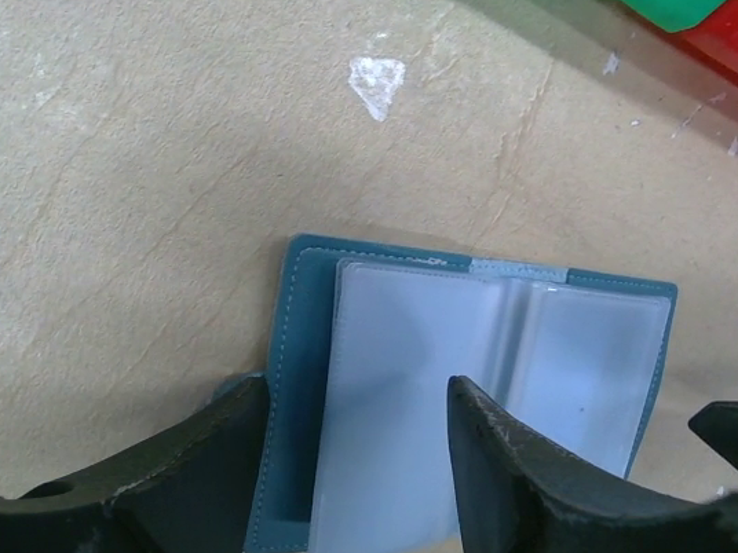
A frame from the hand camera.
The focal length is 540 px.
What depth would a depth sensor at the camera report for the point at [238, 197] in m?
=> Maybe 0.147 meters.
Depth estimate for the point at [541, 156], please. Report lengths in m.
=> The depth is 0.177 meters.
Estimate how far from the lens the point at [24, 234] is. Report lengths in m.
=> 0.131 meters, roughly.
